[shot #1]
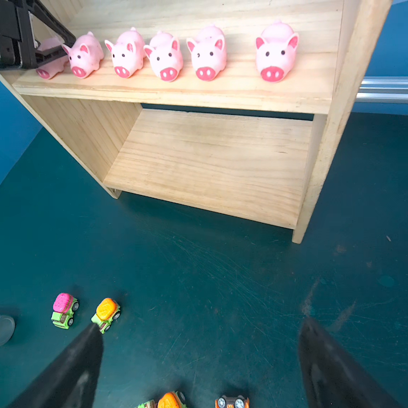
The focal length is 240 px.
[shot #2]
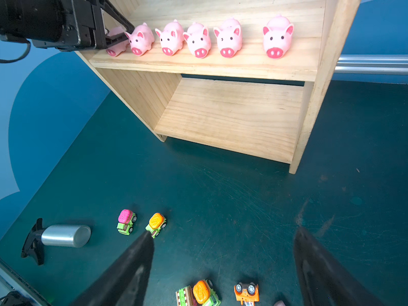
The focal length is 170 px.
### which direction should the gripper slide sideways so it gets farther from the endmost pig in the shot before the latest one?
left

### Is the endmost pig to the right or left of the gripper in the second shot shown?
right

